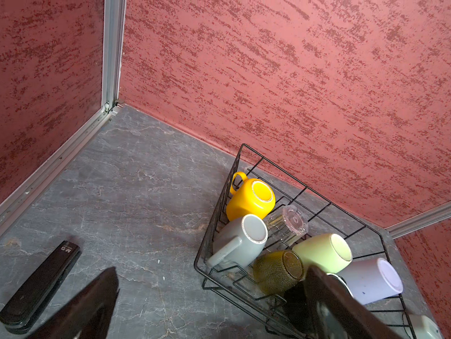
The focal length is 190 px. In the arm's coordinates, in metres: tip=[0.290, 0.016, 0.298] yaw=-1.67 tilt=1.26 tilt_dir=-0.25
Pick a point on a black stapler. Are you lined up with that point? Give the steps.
Black stapler: pixel (39, 287)
Spot straight below the gripper: (133, 332)
Offset right in the image: about -0.132 m
Offset up in the image: about 0.035 m
Image right, in the arm's axes = (cos(yaw), sin(yaw)) = (cos(-1.67), sin(-1.67)) = (-0.099, -0.995)
Image up, in the arm's axes = (-sin(yaw), cos(yaw)) = (0.995, -0.099)
Move = offset right * image right + offset up * image up = -0.132 * (-0.099, -0.995) + 0.035 * (0.995, -0.099) = (0.048, 0.128) m
New position = tip + move = (0.290, 0.016) + (0.048, 0.128) = (0.338, 0.144) m
Length of the move = sqrt(0.048^2 + 0.128^2) = 0.137 m
Lined up (within 0.02 m)? 0.137 >= 0.02, so no
